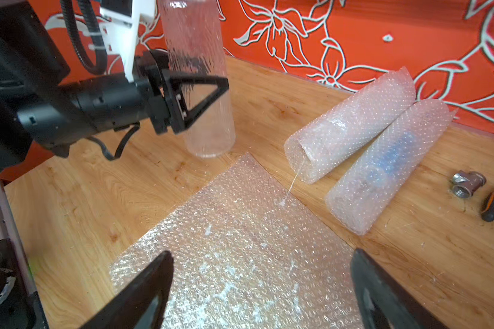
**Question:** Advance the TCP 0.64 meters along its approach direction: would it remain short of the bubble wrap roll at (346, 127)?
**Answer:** no

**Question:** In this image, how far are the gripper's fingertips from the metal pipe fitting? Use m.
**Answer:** 0.433 meters

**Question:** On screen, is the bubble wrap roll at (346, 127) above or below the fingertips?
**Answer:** above

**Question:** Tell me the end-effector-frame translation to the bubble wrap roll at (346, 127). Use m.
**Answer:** right: 0.155 meters, down: 0.055 meters and forward: 0.297 meters

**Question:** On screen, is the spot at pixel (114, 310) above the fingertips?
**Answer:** no

